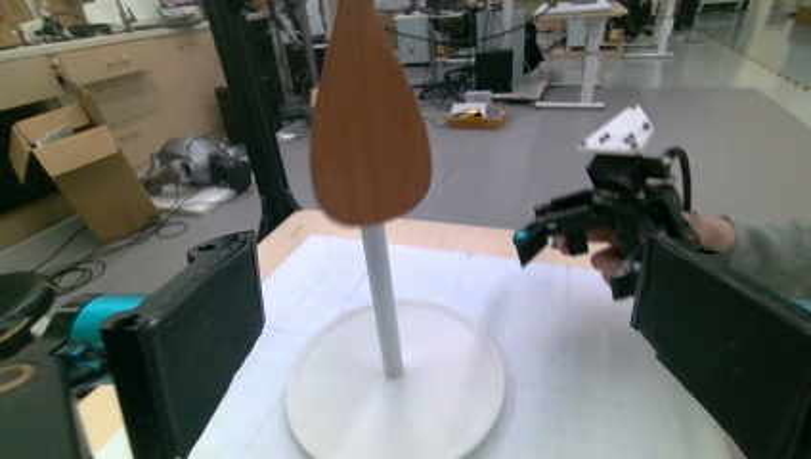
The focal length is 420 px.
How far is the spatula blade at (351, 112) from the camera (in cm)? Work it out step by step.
Real size ≈ 6.2 cm
Endpoints: (314, 112), (419, 112)
Apparent size = 419 - 314 = 105 px
Depth = focal length * real size / apparent size = 420 * 6.2 / 105 = 24.8 cm
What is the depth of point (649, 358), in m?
0.40
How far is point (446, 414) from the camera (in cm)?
35.6
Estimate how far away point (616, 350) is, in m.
0.41
